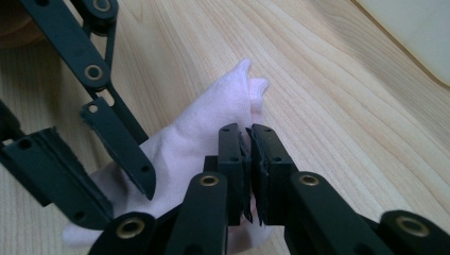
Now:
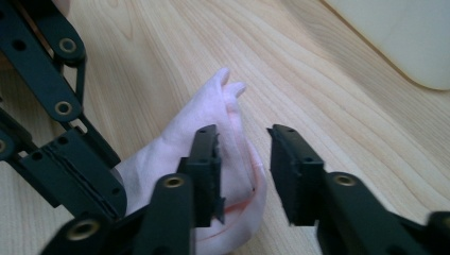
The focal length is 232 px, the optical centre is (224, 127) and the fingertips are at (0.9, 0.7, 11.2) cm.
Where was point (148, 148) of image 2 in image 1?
[158, 137]
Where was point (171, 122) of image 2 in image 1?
[186, 112]
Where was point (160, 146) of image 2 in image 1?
[174, 137]
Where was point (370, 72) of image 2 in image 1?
[394, 70]
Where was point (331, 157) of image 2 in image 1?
[351, 158]
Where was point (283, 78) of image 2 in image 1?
[302, 70]
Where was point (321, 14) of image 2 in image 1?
[343, 6]
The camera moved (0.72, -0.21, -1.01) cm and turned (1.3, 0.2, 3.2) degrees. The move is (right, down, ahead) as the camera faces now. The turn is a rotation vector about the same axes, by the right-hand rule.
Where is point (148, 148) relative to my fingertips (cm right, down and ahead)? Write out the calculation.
In image 1: (158, 137)
Lens distortion: small
Corrected for the turn = (158, 137) rotated by (-1.3, -0.2, -3.2) degrees = (158, 146)
Disparity in x = 158 - 148 = 10 px
Pixels from centre = 158 - 224 = -66 px
Depth = (focal length * move right - pixels from centre * move ahead) / disparity = (232 * 0.72 - (-66) * (-1.01)) / 10 = (167.04 - 66.66) / 10 = 100.38 / 10 = 10.0 cm
Right of the camera = (x - centre x) * depth / focal length = (148 - 224) * 10.0 / 232 = -3.3 cm
Down from the camera = (y - centre y) * depth / focal length = (148 - 127) * 10.0 / 232 = 0.9 cm
From the fingertips = (right, down, depth) - fingertips = (-3.3, 0.9, 10.0) - (0.9, 0.7, 11.2) = (-4.2, 0.2, -1.2) cm
Is that point where the fingertips would close? maybe
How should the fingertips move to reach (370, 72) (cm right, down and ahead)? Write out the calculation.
In image 1: (394, 70)
Lens distortion: small
Corrected for the turn = (394, 70) rotated by (-1.3, -0.2, -3.2) degrees = (389, 66)
Disparity in x = 389 - 370 = 19 px
Pixels from centre = 389 - 224 = 165 px
Depth = (focal length * move right - pixels from centre * move ahead) / disparity = (232 * 0.72 - 165 * (-1.01)) / 19 = (167.04 - (-166.65)) / 19 = 333.69 / 19 = 17.6 cm
Right of the camera = (x - centre x) * depth / focal length = (370 - 224) * 17.6 / 232 = 11.1 cm
Down from the camera = (y - centre y) * depth / focal length = (72 - 127) * 17.6 / 232 = -4.2 cm
From the fingertips = (right, down, depth) - fingertips = (11.1, -4.2, 17.6) - (0.9, 0.7, 11.2) = (10.2, -4.9, 6.4) cm
Is that point where the fingertips would close? no
